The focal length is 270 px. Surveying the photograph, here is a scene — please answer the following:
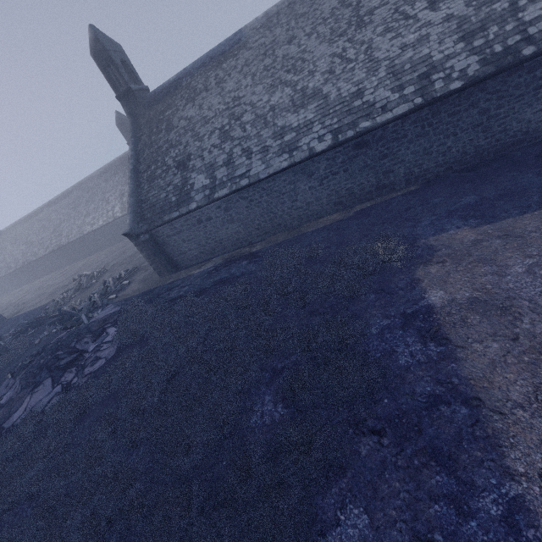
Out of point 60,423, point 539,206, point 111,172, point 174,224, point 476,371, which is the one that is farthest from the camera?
point 111,172

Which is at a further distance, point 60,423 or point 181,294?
point 181,294

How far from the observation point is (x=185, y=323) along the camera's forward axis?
34.3 ft

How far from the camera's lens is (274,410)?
5754mm

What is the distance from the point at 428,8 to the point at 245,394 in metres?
14.9

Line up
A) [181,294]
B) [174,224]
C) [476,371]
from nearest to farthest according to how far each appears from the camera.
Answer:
[476,371], [181,294], [174,224]

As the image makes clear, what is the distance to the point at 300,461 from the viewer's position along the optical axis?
171 inches

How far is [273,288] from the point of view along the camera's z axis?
909 cm

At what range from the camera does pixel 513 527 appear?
3148mm

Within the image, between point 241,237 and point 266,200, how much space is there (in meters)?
2.49

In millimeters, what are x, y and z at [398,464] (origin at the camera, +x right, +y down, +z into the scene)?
(1922, 2918, 4086)

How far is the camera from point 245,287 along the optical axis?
32.7ft

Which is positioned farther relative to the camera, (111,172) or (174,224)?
(111,172)

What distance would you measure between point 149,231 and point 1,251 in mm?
50382

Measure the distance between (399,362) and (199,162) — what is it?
13.0 metres

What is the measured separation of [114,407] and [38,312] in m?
22.3

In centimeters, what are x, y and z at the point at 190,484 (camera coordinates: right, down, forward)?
(-152, 401, 508)

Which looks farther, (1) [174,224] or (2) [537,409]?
(1) [174,224]

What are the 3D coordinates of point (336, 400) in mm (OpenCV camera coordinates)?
(1290, 2539, 5328)

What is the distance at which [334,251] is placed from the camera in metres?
9.88

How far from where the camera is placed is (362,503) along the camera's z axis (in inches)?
154

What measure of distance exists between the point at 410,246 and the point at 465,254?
59.9 inches

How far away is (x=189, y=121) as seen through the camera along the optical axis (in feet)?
48.7
